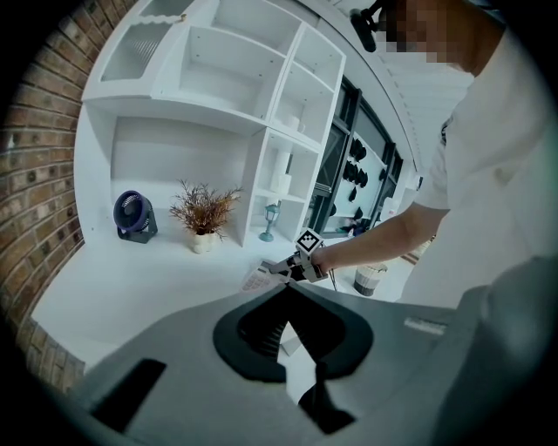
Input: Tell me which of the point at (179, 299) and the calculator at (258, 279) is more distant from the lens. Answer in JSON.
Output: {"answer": "calculator at (258, 279)"}
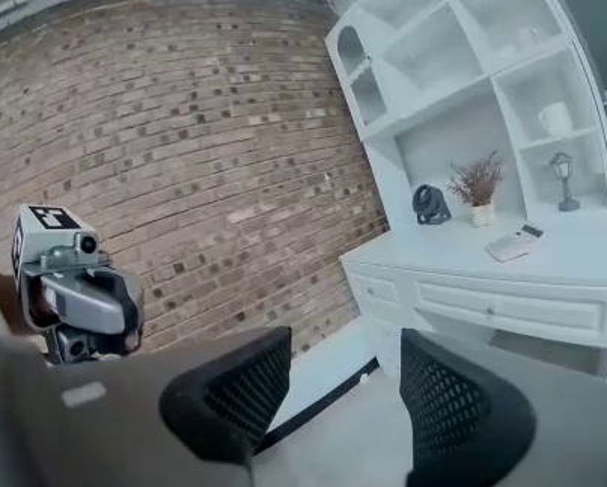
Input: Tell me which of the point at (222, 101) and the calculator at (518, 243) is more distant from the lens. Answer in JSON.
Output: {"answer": "point at (222, 101)"}
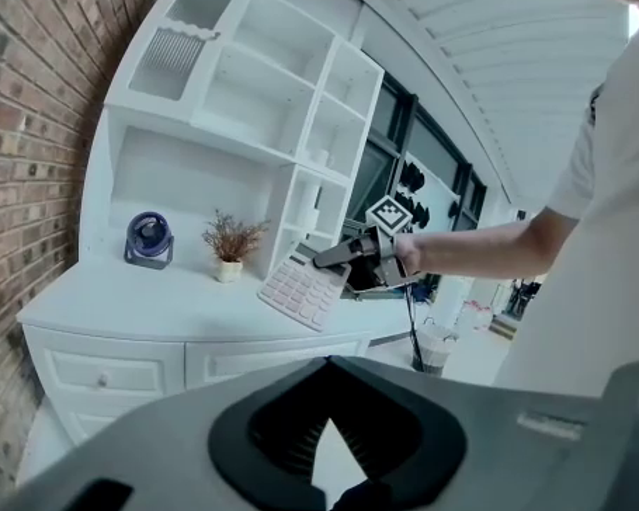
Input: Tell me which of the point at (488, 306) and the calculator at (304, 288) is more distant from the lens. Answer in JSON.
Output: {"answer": "point at (488, 306)"}
